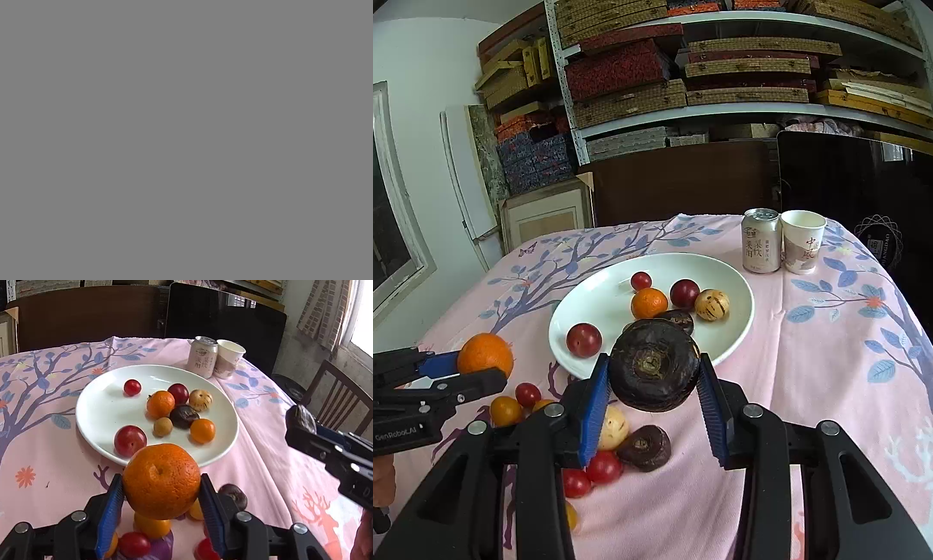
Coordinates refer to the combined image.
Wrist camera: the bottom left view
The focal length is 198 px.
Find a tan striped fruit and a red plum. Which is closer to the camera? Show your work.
Tan striped fruit: pixel (201, 400), depth ≈ 32.3 cm
Red plum: pixel (130, 441), depth ≈ 23.4 cm
Depths: 23.4 < 32.3
Closer to the camera: red plum
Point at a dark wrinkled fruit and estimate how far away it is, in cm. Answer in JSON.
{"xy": [184, 416], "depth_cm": 29.7}
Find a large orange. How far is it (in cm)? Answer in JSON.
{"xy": [161, 480], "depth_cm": 9.9}
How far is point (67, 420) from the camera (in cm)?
29.6
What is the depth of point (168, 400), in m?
0.294
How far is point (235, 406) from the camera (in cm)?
38.3
